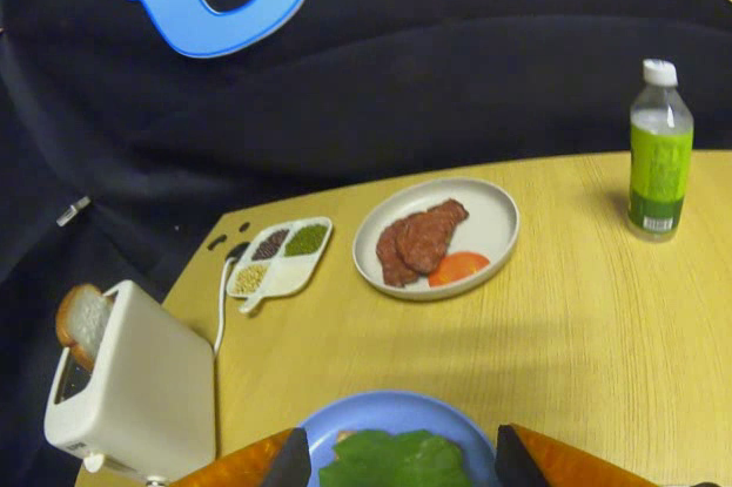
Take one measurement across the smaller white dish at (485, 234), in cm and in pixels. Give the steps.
True size ≈ 21.5 cm
Edge pixels: (355, 263), (518, 215)
Size in pixels = √((518 − 355)² + (263 − 215)²) = 170 px
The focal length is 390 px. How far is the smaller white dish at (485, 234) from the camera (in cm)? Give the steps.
Distance = focal length × true size / size in pixels = 390 × 21.5 / 170 = 49.3 cm
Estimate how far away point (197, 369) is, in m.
0.40
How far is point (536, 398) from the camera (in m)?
0.30
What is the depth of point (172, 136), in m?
0.64
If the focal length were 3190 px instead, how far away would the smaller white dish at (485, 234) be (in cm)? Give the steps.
Distance = focal length × true size / size in pixels = 3190 × 21.5 / 170 = 403.4 cm
